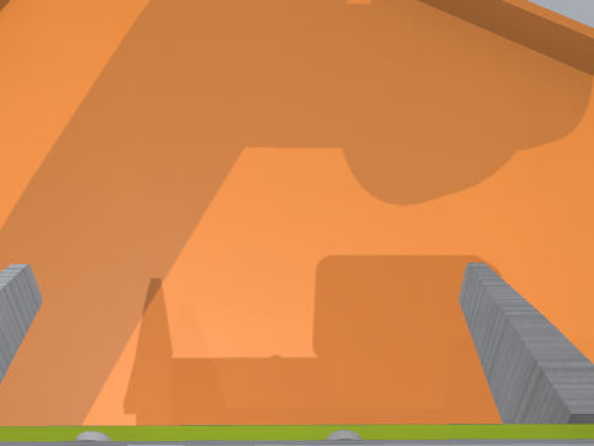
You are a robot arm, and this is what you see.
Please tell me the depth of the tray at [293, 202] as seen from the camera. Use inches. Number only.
7.3
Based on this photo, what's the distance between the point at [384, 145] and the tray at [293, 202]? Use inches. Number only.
1.7
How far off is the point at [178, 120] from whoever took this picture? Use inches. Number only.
7.8
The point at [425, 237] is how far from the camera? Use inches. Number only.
7.2
